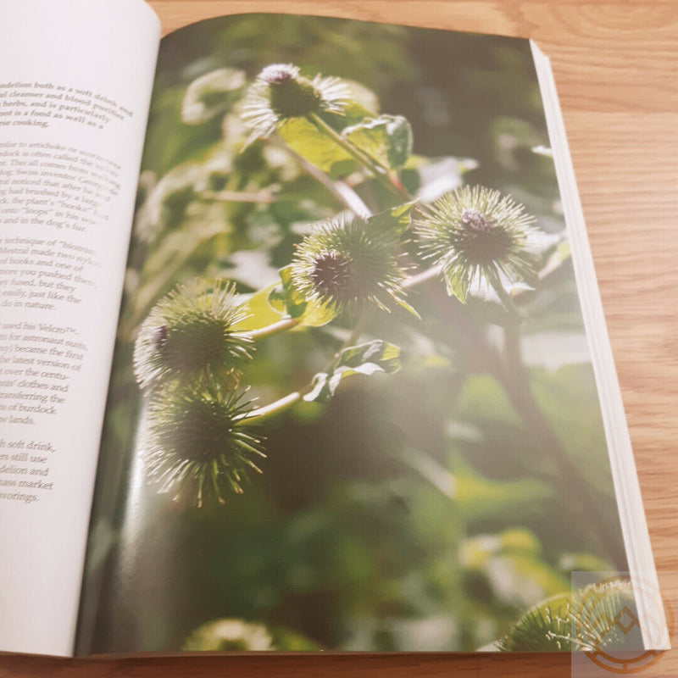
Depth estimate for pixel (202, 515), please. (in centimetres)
Close to 33.9 centimetres.
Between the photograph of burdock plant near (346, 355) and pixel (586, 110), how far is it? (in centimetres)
Roughly 16.8 centimetres.
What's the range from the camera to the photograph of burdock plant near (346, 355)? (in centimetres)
The depth is 35.8 centimetres.
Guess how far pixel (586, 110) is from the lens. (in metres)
Somewhere near 0.434 metres.
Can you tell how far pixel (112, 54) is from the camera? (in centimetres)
Roughly 39.2 centimetres from the viewpoint.
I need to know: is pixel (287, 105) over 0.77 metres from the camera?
Nope.
